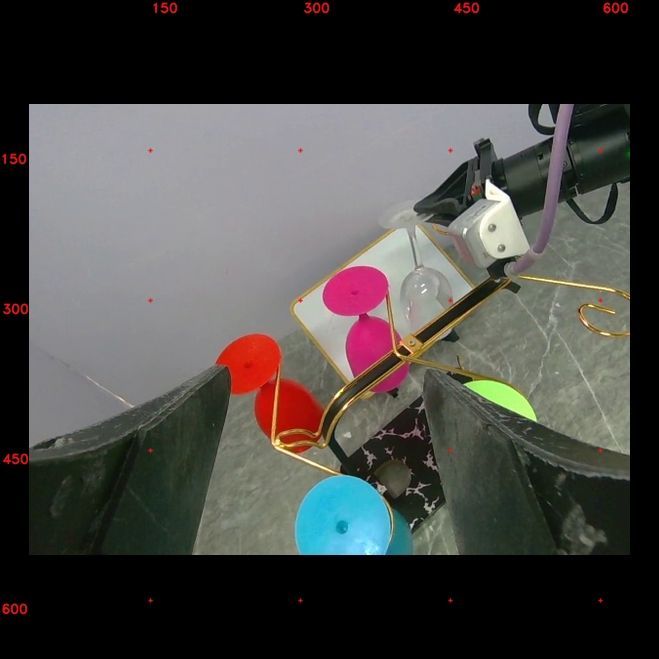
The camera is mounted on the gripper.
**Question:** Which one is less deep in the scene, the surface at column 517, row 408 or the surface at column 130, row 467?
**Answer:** the surface at column 130, row 467

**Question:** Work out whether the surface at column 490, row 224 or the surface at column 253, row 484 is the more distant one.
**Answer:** the surface at column 253, row 484

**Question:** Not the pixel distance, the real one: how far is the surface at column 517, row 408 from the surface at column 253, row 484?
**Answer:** 0.476 m

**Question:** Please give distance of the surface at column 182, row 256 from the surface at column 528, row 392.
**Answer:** 0.590 m

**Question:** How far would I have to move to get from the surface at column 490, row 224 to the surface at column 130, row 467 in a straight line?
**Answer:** 0.288 m

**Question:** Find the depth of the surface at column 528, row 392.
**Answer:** 0.599 m

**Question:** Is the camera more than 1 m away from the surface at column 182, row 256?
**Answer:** no

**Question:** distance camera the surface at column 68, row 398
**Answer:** 0.607 m

